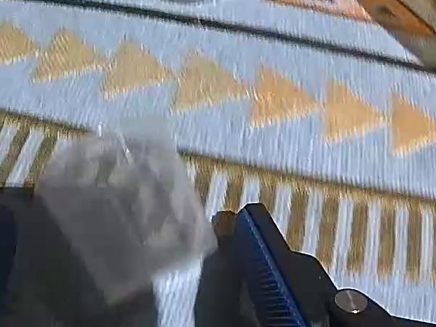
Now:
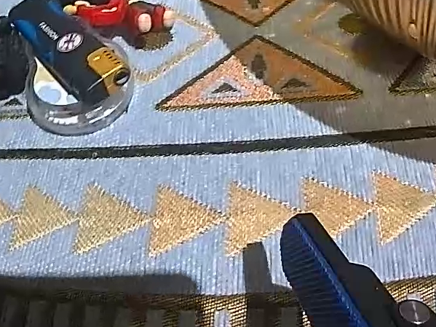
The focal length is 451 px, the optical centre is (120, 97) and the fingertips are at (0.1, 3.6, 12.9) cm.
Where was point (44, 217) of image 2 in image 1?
[140, 70]
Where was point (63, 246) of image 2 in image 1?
[159, 101]
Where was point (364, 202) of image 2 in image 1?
out of view
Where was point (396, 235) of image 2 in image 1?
out of view
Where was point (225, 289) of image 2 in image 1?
[318, 171]
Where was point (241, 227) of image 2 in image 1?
[336, 117]
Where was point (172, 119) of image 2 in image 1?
[274, 9]
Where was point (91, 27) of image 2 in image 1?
out of view
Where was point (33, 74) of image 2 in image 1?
out of view
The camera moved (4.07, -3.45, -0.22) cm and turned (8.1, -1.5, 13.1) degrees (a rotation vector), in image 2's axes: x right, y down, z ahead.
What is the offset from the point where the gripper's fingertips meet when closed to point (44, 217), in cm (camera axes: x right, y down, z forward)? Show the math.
Match in image 1: (140, 70)
Lens distortion: small
Corrected for the turn = (140, 70) rotated by (-8.1, 1.5, -13.1) degrees = (152, 128)
Parallax in x = 152 - 44 = 108 px
Pixels from centre = 152 - 120 = 32 px
Depth = (focal length × move right - pixels from centre × move ahead) / parallax = (451 × 4.07 - 32 × (-0.22)) / 108 = (1835.57 - (-7.04)) / 108 = 1842.61 / 108 = 17.1 cm
Right of the camera ≈ -3.0 cm
Down from the camera ≈ 4.7 cm
Offset = (right, down, depth) - fingertips = (-3.0, 4.7, 17.1) - (0.1, 3.6, 12.9) = (-3.1, 1.1, 4.2) cm
Is that point where the fingertips would close? no
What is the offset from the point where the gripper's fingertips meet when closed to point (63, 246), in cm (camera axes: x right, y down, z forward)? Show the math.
Match in image 1: (159, 101)
Lens distortion: small
Corrected for the turn = (159, 101) rotated by (-8.1, 1.5, -13.1) degrees = (179, 154)
Parallax in x = 179 - 63 = 116 px
Pixels from centre = 179 - 120 = 59 px
Depth = (focal length × move right - pixels from centre × move ahead) / parallax = (451 × 4.07 - 59 × (-0.22)) / 116 = (1835.57 - (-12.98)) / 116 = 1848.55 / 116 = 15.9 cm
Right of the camera ≈ -2.1 cm
Down from the camera ≈ 5.5 cm
Offset = (right, down, depth) - fingertips = (-2.1, 5.5, 15.9) - (0.1, 3.6, 12.9) = (-2.2, 1.9, 3.0) cm
Is that point where the fingertips would close? no
